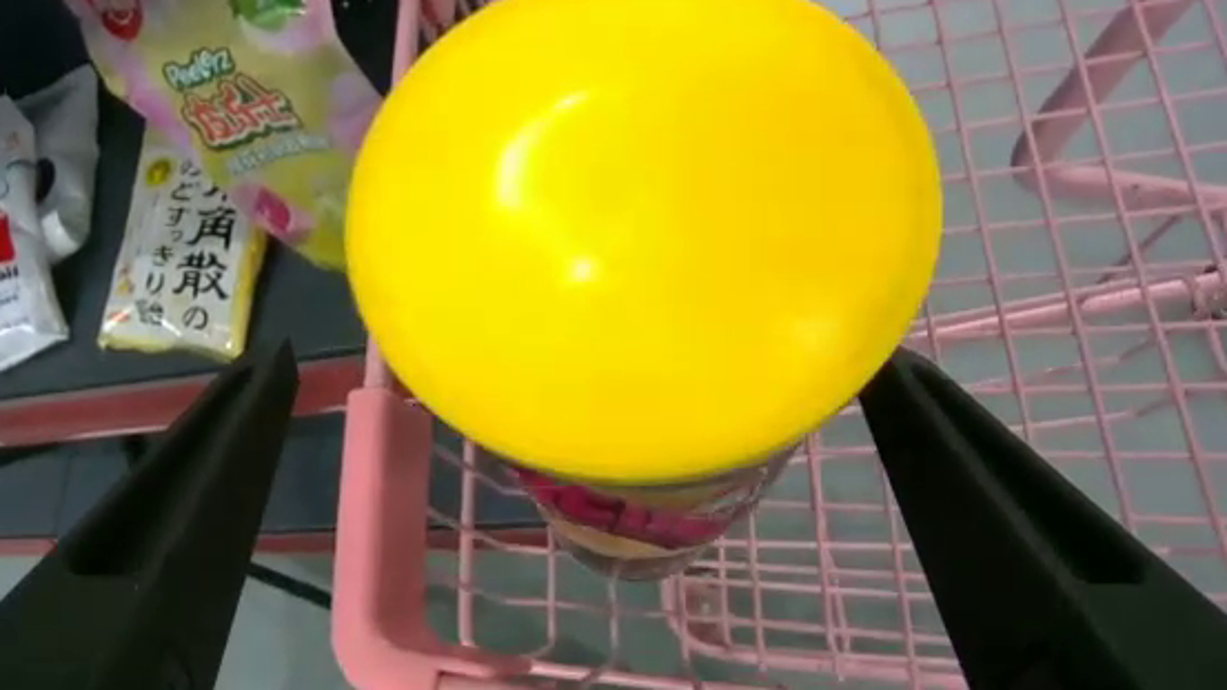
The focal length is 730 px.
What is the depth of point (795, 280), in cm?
7.4
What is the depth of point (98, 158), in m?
0.614
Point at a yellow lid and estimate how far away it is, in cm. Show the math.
Pixel: (644, 211)
Endpoints: (347, 236), (937, 236)
Size in the image = 937 − 347 = 590 px
Physical size ≈ 6.6 cm
Distance = focal length × physical size ÷ size in the image = 730 × 6.6 ÷ 590 = 8.2 cm
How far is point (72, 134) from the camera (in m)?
0.603
